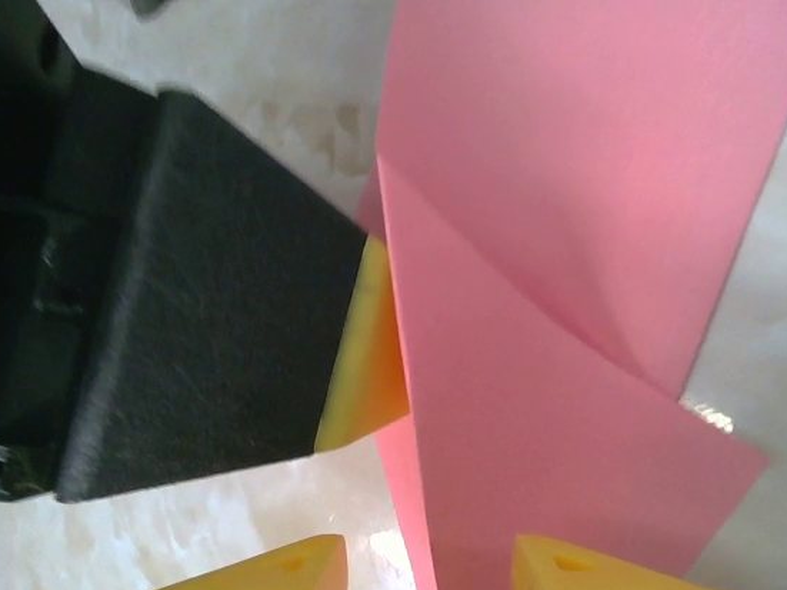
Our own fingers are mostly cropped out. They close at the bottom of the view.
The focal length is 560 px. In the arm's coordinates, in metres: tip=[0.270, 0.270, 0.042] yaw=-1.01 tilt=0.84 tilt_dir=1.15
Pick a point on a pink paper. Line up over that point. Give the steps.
Pink paper: at (546, 442)
Going straight down, the gripper lands at: (440, 558)
Error right in the image ≈ 0.018 m
Error up in the image ≈ 0.019 m
Image right, in the arm's axes = (cos(yaw), sin(yaw)) = (cos(-1.01), sin(-1.01)) = (0.532, -0.847)
Image up, in the arm's axes = (-sin(yaw), cos(yaw)) = (0.847, 0.532)
Move = error right × image right + error up × image up = 0.018 × (0.532, -0.847) + 0.019 × (0.847, 0.532) = (0.026, -0.005) m
Target = tip + move = (0.270, 0.270) + (0.026, -0.005) = (0.296, 0.265) m
Length of the move = √(0.026² + (-0.005)²) = 0.026 m
Lined up before the move (within 0.02 m)? 0.026 ≥ 0.02, so no
